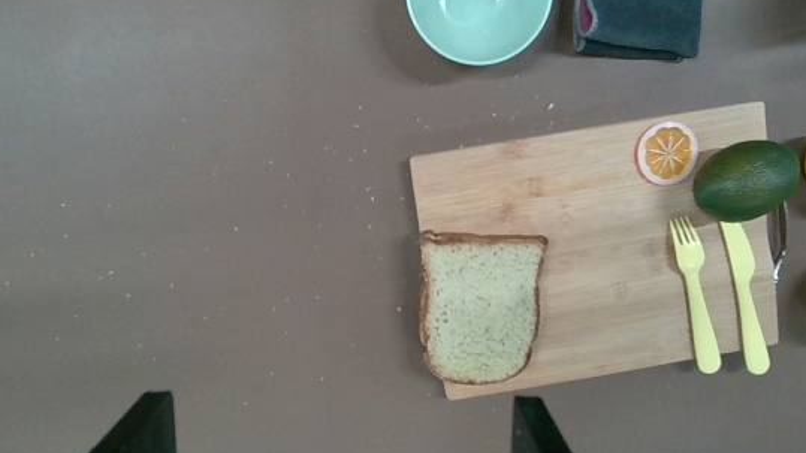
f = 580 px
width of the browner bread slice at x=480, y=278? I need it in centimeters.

Around 10.8 centimeters.

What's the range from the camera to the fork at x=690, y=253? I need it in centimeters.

Around 52.9 centimeters.

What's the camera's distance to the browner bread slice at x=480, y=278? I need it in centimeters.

Around 52.2 centimeters.

